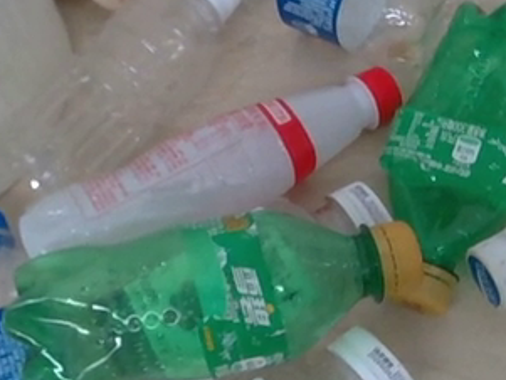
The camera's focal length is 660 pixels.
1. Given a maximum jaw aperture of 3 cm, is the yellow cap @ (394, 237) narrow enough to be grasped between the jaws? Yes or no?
yes
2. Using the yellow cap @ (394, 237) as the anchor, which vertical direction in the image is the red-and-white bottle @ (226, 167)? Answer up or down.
up
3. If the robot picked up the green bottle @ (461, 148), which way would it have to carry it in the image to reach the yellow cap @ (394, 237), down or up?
down
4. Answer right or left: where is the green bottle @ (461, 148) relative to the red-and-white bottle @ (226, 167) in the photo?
right
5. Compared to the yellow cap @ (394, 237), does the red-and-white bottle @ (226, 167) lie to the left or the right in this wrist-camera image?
left
